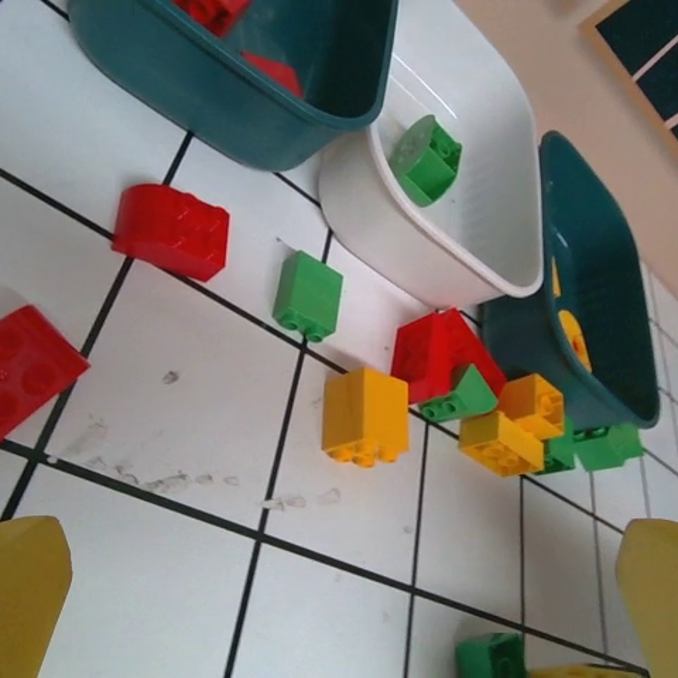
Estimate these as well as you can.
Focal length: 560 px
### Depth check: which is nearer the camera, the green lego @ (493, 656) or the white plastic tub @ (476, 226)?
the green lego

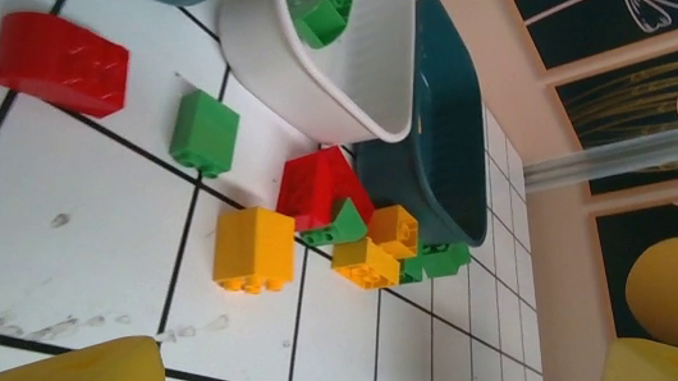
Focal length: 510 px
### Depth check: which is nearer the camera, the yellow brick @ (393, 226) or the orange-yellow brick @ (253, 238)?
the orange-yellow brick

